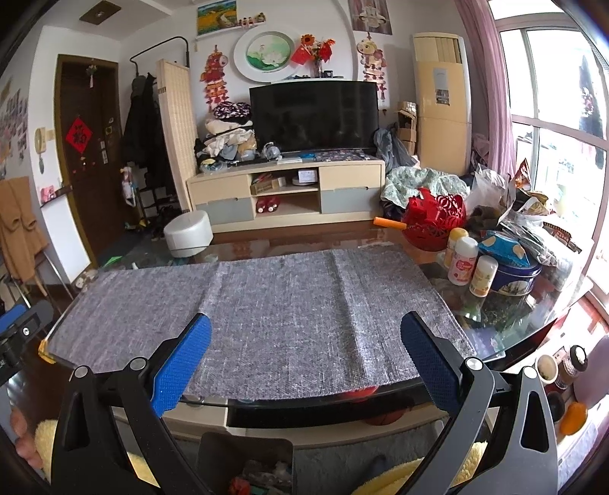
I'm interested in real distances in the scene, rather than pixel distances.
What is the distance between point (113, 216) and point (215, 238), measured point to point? Around 143 cm.
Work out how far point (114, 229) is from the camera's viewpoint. Around 192 cm.
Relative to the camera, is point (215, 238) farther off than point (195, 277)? Yes.
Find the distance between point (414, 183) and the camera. Around 159 cm.
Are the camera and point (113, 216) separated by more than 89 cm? Yes.
